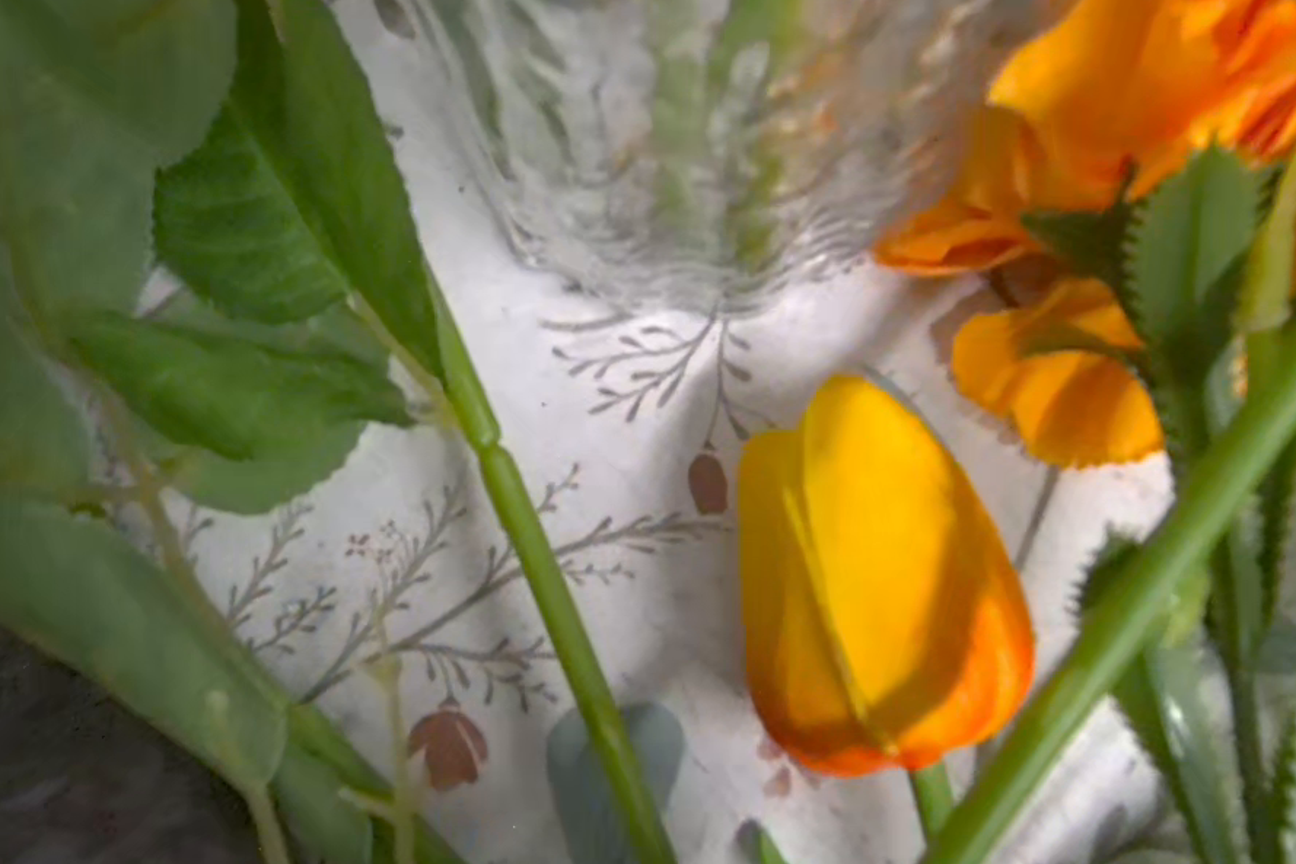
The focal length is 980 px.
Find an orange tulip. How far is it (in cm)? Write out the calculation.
Pixel: (879, 584)
Endpoints: (744, 636), (992, 519)
Apparent span = √((992 − 744)² + (636 − 519)²) = 274 px
Real span ≈ 3.2 cm
Depth = focal length × real span ÷ apparent span = 980 × 3.2 ÷ 274 = 11.4 cm
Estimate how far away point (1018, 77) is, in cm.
10.1
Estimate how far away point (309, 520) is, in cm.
14.7
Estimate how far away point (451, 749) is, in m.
0.142
